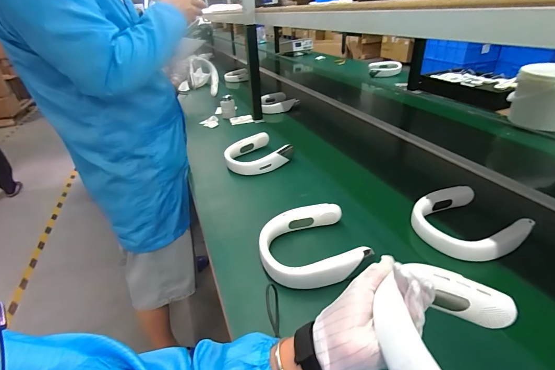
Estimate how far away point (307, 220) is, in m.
0.576
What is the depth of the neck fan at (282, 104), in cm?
155.0
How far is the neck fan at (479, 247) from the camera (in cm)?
63.8
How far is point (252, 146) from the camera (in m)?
0.952
